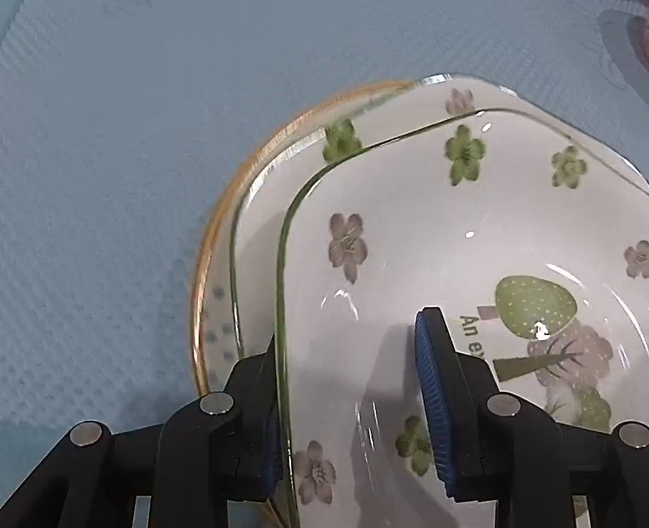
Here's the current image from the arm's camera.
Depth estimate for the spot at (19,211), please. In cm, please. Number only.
15.8

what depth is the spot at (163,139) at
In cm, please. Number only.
17.9

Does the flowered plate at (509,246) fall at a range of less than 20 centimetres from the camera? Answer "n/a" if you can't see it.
Yes

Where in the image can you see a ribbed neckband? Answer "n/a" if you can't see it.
n/a

